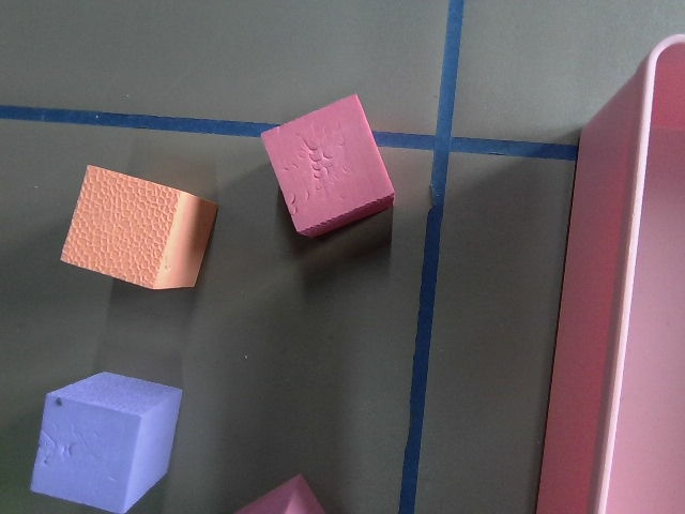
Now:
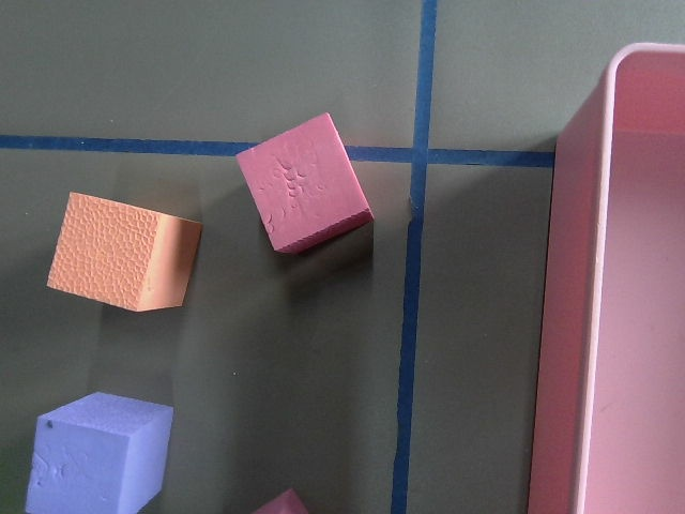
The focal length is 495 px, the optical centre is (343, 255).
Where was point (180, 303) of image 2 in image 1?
[193, 284]
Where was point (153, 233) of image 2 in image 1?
[173, 210]
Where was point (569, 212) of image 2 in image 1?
[596, 204]
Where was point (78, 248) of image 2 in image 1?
[94, 223]
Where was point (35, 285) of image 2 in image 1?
[46, 259]
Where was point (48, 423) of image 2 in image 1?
[57, 400]
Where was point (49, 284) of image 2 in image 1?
[63, 258]
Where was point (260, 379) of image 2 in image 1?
[272, 363]
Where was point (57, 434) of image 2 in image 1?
[66, 412]
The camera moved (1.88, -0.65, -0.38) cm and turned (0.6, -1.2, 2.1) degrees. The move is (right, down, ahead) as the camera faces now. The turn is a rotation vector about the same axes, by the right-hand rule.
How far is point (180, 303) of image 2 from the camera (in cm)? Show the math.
In image 1: (193, 284)
Lens distortion: small
With the camera's turn undone = (193, 284) rotated by (-0.6, 1.2, -2.1) degrees = (205, 294)
Disparity in x = 205 - 180 = 25 px
Pixels from centre = 205 - 343 = -138 px
Depth = (focal length * move right - pixels from centre * move ahead) / disparity = (495 * 1.88 - (-138) * (-0.38)) / 25 = (930.6 - 52.44) / 25 = 878.16 / 25 = 35.1 cm
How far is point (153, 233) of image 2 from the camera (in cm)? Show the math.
In image 1: (173, 210)
Lens distortion: small
With the camera's turn undone = (173, 210) rotated by (-0.6, 1.2, -2.1) degrees = (183, 222)
Disparity in x = 183 - 153 = 30 px
Pixels from centre = 183 - 343 = -160 px
Depth = (focal length * move right - pixels from centre * move ahead) / disparity = (495 * 1.88 - (-160) * (-0.38)) / 30 = (930.6 - 60.8) / 30 = 869.8 / 30 = 29.0 cm
